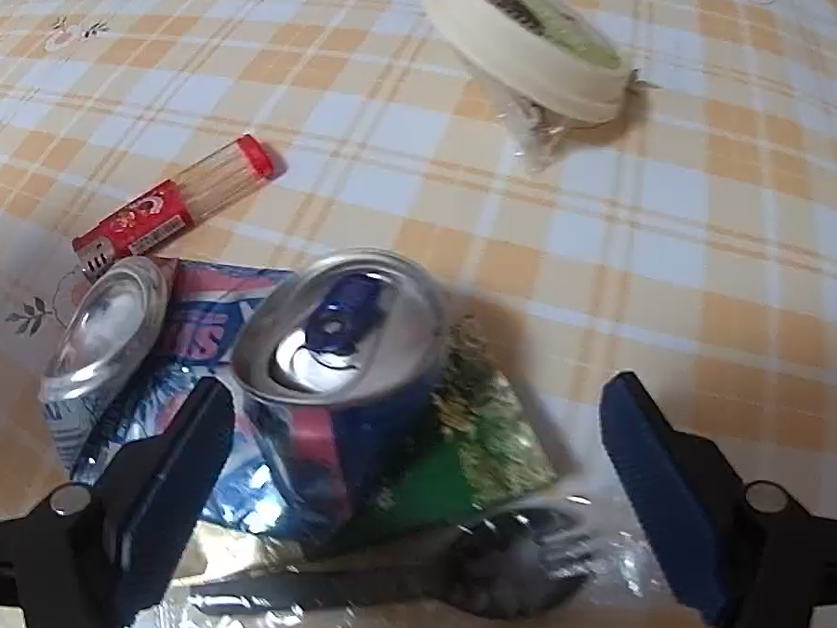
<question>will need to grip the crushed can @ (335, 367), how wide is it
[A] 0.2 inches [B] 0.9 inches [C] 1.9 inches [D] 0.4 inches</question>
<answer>C</answer>
